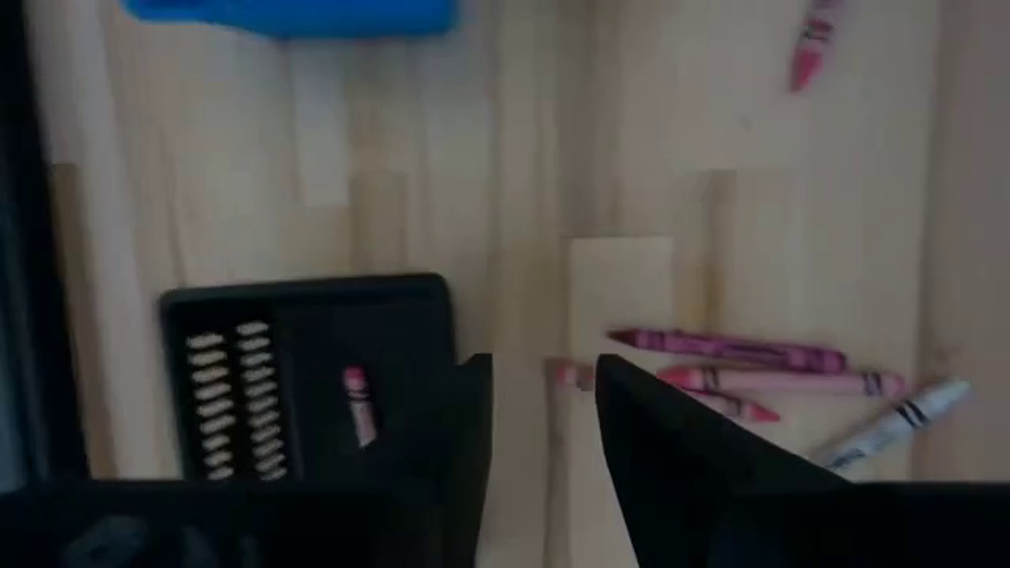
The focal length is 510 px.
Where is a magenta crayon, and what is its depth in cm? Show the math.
Position in the image: (783, 355)
Edge pixels: (608, 336), (846, 363)
Apparent size = sqrt((846 - 608)^2 + (363 - 336)^2) = 240 px
True size ≈ 9.3 cm
Distance = focal length * true size / apparent size = 510 * 9.3 / 240 = 19.8 cm
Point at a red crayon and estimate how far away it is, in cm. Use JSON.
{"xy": [355, 384], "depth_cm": 22.5}
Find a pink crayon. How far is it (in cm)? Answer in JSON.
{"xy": [805, 68], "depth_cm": 18.8}
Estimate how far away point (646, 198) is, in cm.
20.6
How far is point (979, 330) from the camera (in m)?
0.194
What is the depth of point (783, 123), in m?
0.195
